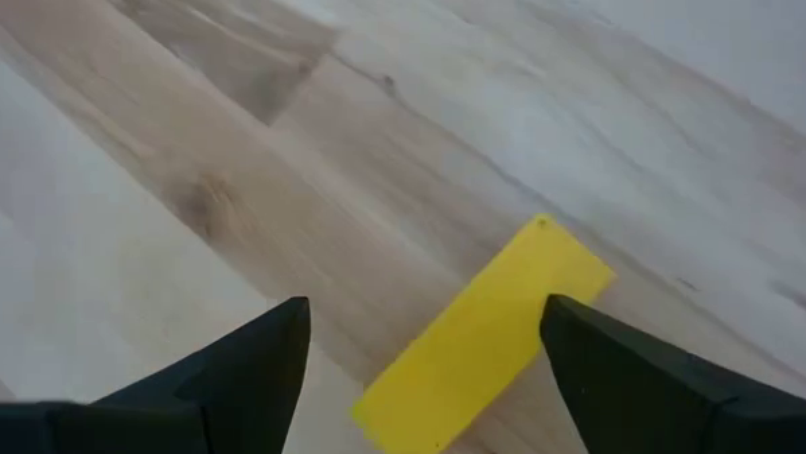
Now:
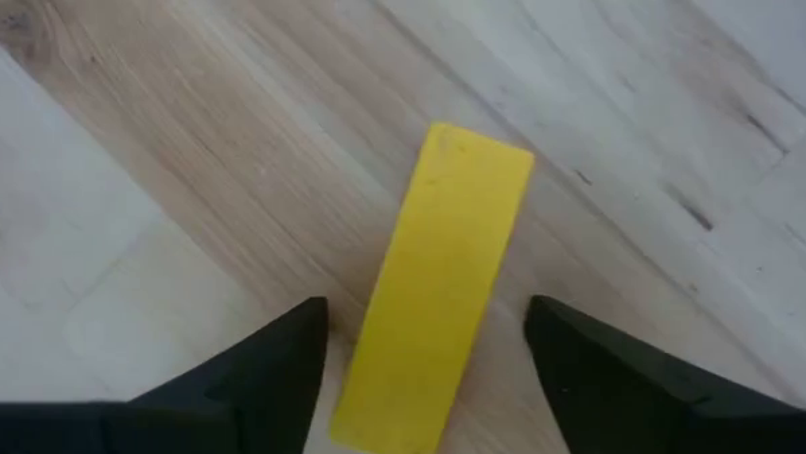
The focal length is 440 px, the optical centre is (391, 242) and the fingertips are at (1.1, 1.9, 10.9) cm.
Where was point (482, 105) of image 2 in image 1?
[579, 227]
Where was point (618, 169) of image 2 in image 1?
[723, 274]
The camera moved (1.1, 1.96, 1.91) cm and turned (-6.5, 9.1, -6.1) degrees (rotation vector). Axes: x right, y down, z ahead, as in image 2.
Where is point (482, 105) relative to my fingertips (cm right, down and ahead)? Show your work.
Match in image 1: (579, 227)
Lens distortion: small
Without the rotation = (579, 227) rotated by (6.5, -9.1, 6.1) degrees = (505, 194)
Shift in y = 194 - 105 = 89 px
Pixels from centre = 194 - 242 = -48 px
Depth = (focal length * move down - pixels from centre * move ahead) / shift = (440 * 1.96 - (-48) * 1.91) / 89 = (862.4 - (-91.68)) / 89 = 954.08 / 89 = 10.7 cm
Right of the camera = (x - centre x) * depth / focal length = (482 - 391) * 10.7 / 440 = 2.2 cm
Down from the camera = (y - centre y) * depth / focal length = (105 - 242) * 10.7 / 440 = -3.3 cm
From the fingertips = (right, down, depth) - fingertips = (2.2, -3.3, 10.7) - (1.1, 1.9, 10.9) = (1.1, -5.2, -0.2) cm
Would the fingertips close on that exact spot? no
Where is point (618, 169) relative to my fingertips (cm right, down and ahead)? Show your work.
Match in image 1: (723, 274)
Lens distortion: small
Without the rotation = (723, 274) rotated by (6.5, -9.1, 6.1) degrees = (621, 251)
Shift in y = 251 - 169 = 82 px
Pixels from centre = 251 - 242 = 9 px
Depth = (focal length * move down - pixels from centre * move ahead) / shift = (440 * 1.96 - 9 * 1.91) / 82 = (862.4 - 17.19) / 82 = 845.21 / 82 = 10.3 cm
Right of the camera = (x - centre x) * depth / focal length = (618 - 391) * 10.3 / 440 = 5.3 cm
Down from the camera = (y - centre y) * depth / focal length = (169 - 242) * 10.3 / 440 = -1.7 cm
From the fingertips = (right, down, depth) - fingertips = (5.3, -1.7, 10.3) - (1.1, 1.9, 10.9) = (4.2, -3.6, -0.6) cm
Would the fingertips close on that exact spot? no
